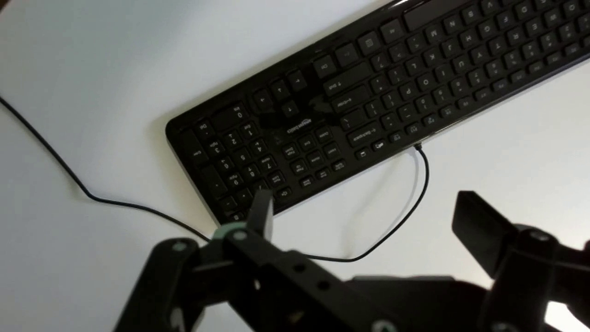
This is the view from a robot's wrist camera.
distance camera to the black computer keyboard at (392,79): 33.1cm
